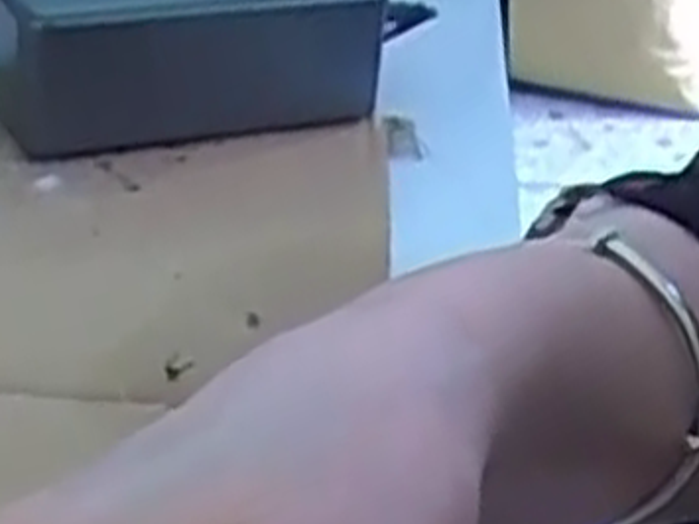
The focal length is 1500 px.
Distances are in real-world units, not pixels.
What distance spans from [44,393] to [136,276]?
0.06 meters

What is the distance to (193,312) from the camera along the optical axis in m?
0.41

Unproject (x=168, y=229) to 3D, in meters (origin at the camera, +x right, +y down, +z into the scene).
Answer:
(-0.055, -0.010, 0.456)

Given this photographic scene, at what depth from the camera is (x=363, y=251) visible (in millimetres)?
469

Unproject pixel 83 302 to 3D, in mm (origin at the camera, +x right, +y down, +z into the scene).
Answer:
(-75, 11, 419)

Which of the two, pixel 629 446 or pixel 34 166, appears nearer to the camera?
pixel 629 446

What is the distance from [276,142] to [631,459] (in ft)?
0.85

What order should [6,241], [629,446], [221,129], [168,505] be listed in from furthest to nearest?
[221,129] > [6,241] > [629,446] > [168,505]

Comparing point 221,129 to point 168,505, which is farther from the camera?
point 221,129

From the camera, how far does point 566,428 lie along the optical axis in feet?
0.88

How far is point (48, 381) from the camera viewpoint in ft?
1.26

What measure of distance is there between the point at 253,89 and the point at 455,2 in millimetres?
197

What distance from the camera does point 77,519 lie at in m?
0.20

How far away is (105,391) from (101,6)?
0.16 meters

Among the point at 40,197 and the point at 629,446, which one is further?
the point at 40,197

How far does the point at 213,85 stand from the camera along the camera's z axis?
0.50m

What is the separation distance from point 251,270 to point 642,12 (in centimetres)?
228.0

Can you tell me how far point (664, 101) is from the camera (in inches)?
106.19

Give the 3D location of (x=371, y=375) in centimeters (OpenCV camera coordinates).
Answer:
(0.3, 1.7, 22.6)

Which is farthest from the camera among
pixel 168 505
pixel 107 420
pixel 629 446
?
pixel 107 420

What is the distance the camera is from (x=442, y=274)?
272 mm

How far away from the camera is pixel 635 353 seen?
0.28 metres

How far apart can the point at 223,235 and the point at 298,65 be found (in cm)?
8.6
